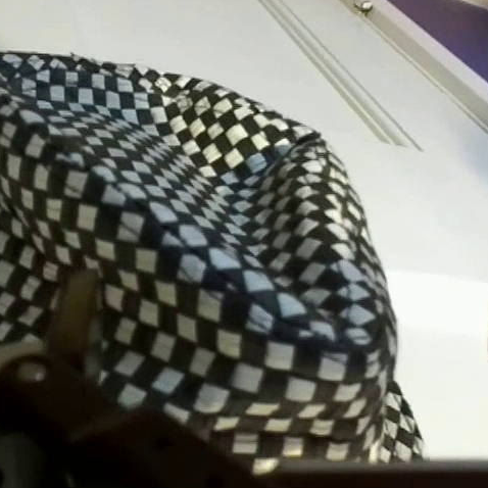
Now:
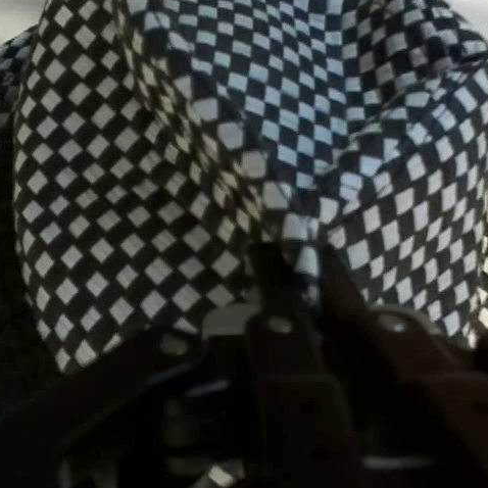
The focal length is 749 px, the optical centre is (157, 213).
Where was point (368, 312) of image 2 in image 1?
on the gripper
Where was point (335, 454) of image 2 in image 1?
on the gripper
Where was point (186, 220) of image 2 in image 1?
moved
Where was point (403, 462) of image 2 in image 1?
on the gripper
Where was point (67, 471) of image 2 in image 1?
on the gripper
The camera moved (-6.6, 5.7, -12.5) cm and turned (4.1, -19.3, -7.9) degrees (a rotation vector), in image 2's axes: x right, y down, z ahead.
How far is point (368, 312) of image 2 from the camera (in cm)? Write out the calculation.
In image 1: it moves with the camera, so can't triangulate
Depth by eye ≈ 13.3 cm
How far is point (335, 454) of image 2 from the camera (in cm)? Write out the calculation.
In image 1: it moves with the camera, so can't triangulate
Depth by eye ≈ 8.9 cm
